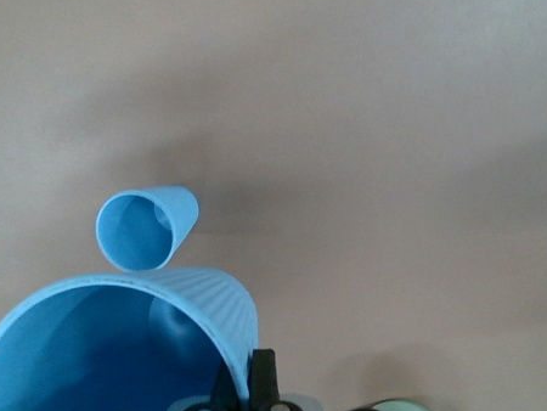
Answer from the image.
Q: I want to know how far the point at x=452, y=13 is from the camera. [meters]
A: Roughly 0.452 meters.
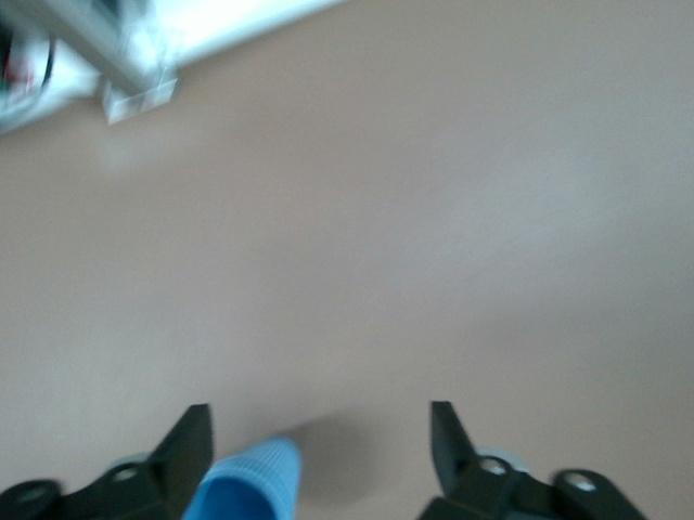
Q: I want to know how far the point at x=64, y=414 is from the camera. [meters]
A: Roughly 0.441 meters.
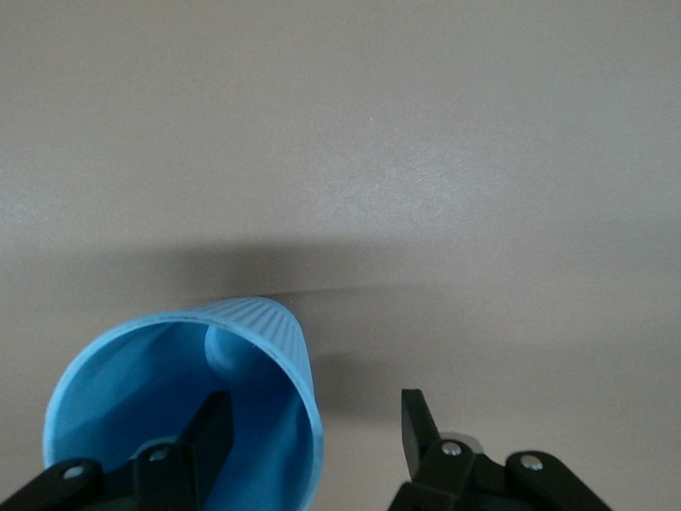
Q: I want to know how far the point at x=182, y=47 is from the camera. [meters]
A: Roughly 0.211 meters.
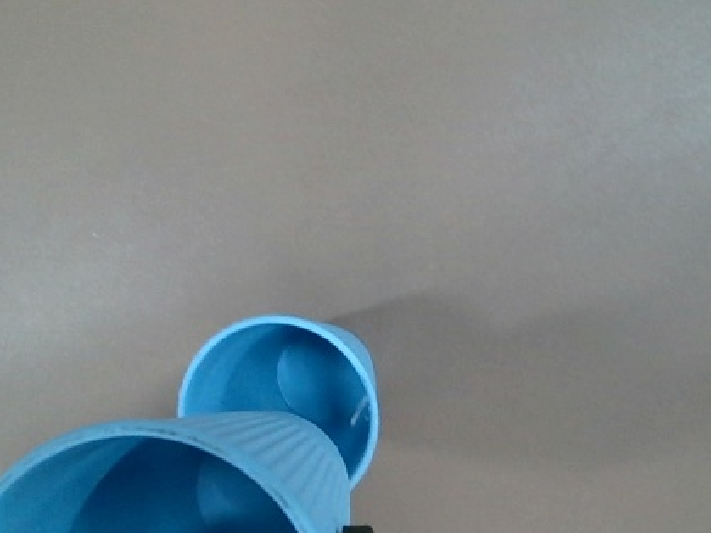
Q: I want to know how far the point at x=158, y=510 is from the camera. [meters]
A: Roughly 0.201 meters.
